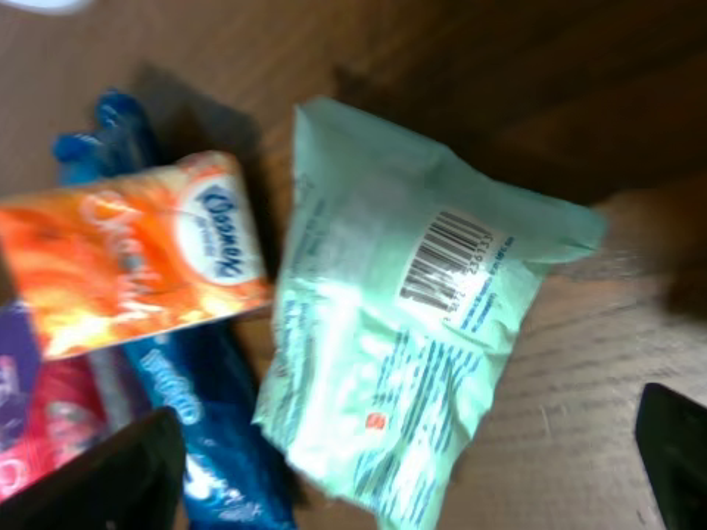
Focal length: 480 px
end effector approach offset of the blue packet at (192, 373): 0.076 metres
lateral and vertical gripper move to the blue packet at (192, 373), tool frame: left 0.079 metres, down 0.043 metres
